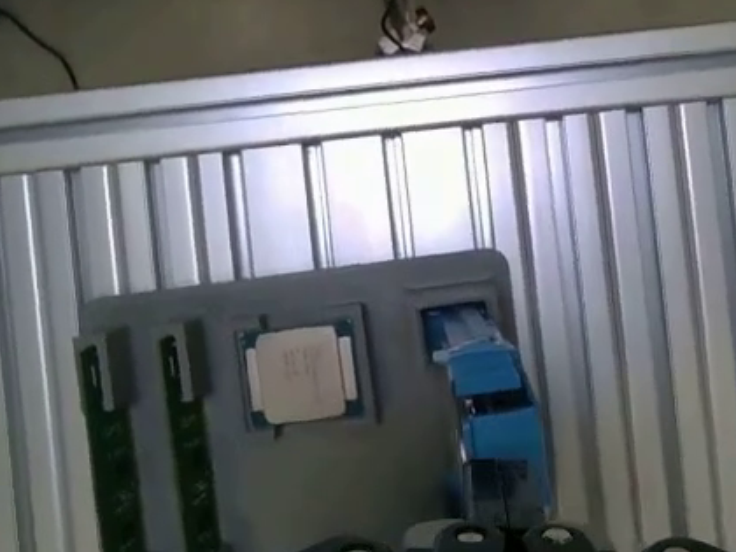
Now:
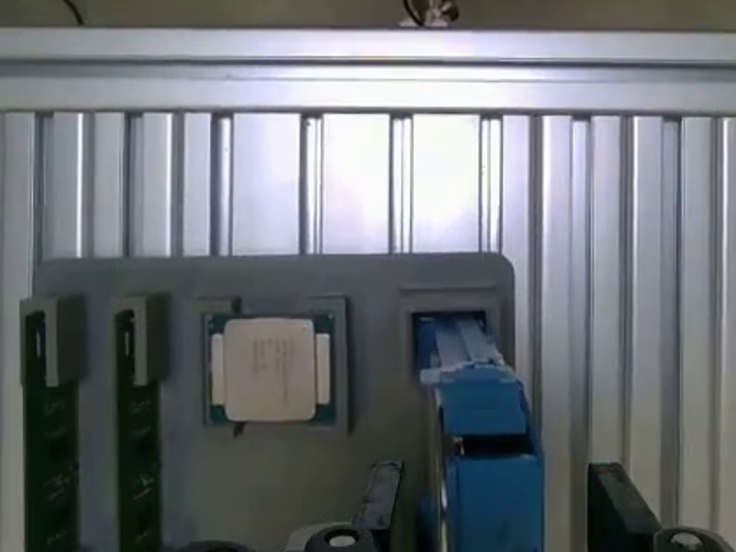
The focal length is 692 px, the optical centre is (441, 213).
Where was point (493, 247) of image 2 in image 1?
[487, 243]
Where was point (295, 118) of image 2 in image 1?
[296, 148]
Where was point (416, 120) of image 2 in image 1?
[405, 137]
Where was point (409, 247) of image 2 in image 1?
[412, 252]
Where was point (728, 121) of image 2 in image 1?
[684, 107]
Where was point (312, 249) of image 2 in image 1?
[326, 264]
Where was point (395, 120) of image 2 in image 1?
[386, 139]
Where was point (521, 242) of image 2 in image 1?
[512, 235]
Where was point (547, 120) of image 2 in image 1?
[522, 124]
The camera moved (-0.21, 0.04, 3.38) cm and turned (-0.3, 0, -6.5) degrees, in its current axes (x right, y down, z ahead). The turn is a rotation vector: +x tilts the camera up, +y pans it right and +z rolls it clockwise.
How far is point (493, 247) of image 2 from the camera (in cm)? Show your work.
Match in image 1: (487, 243)
Lens distortion: small
With the camera's turn undone = (487, 243) rotated by (0.3, 0, 6.5) degrees = (484, 244)
Parallax in x = 484 - 493 = -9 px, too small to triangulate
Estimated depth ~ 30.3 cm
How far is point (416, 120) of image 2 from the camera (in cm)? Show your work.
Match in image 1: (405, 137)
Lens distortion: small
With the camera's turn undone = (405, 137) rotated by (0.3, 0, 6.5) degrees = (414, 130)
Parallax in y = 130 - 120 = 10 px
Pixels from centre = 130 - 213 = -83 px
Depth = (focal length * move down - pixels from centre * move ahead) / parallax = (692 * 0.04 - (-83) * 3.38) / 10 = (27.68 - (-280.54)) / 10 = 308.22 / 10 = 30.8 cm
